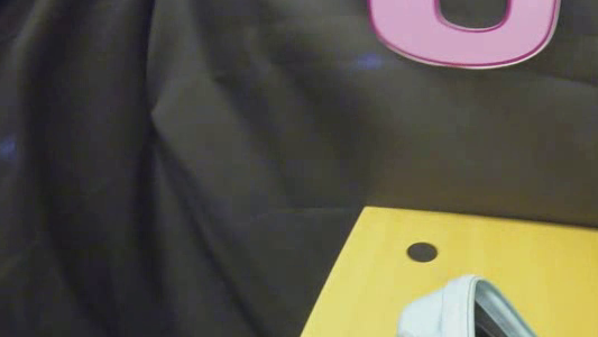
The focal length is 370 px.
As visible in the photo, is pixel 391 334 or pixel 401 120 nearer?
pixel 391 334

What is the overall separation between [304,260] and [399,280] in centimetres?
33.0

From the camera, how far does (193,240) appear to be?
764mm

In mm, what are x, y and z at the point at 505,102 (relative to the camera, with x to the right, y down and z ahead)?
(320, -142, 517)

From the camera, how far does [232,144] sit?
719 mm

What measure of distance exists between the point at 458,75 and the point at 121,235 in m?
0.658

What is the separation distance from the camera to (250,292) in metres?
0.852

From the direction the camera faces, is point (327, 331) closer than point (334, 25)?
Yes

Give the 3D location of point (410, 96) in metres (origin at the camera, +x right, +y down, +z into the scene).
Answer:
(0.175, -0.145, 0.583)

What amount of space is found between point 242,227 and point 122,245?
0.278 m

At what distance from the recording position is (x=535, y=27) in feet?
1.406

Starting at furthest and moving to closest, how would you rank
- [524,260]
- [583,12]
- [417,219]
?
[417,219]
[524,260]
[583,12]

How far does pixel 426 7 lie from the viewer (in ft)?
1.623

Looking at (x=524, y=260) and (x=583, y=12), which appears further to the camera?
(x=524, y=260)

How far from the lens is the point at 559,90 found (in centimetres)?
46.4

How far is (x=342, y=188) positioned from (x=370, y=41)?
33.2 cm

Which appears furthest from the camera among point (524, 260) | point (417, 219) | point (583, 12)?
point (417, 219)

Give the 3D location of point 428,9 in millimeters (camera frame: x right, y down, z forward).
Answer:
(166, -296, 496)

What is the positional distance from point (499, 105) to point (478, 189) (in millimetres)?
195

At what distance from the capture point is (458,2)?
1.545 ft

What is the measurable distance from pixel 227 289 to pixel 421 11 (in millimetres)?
765

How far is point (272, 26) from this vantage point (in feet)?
1.990

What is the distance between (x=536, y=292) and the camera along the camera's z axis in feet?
1.392
